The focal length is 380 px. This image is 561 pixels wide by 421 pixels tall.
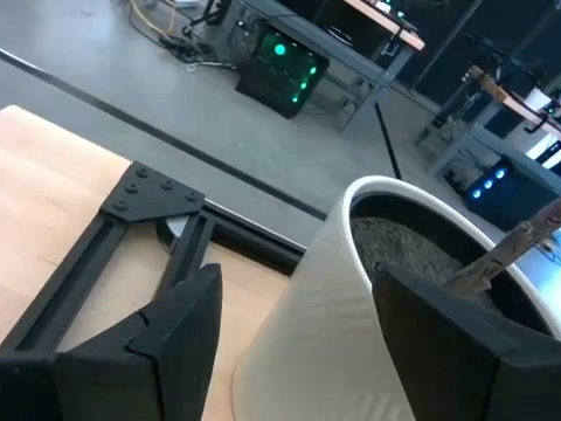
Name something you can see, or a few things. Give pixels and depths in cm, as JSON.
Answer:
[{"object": "white plant pot", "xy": [354, 291], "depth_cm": 13.6}]

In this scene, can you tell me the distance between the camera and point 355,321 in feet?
0.437

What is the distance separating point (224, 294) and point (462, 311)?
0.710 ft

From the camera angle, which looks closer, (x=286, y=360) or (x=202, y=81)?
(x=286, y=360)

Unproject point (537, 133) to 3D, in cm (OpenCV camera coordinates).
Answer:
(234.0, -69.9, 355.0)

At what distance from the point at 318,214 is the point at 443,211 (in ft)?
5.949

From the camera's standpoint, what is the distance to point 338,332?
0.141 meters

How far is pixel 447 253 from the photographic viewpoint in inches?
8.70

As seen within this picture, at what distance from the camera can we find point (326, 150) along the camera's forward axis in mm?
2656

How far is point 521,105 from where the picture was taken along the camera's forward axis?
9.514ft

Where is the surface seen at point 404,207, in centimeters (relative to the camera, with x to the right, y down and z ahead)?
(6.9, -0.2, 21.4)

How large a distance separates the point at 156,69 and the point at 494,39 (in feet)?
13.345

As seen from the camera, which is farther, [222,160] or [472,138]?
[472,138]

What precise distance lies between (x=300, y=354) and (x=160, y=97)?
2096 mm

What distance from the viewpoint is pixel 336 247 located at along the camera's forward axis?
0.150 metres

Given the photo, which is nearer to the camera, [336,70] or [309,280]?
[309,280]

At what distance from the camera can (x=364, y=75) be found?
2.728 meters

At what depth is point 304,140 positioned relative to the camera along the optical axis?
2582 mm
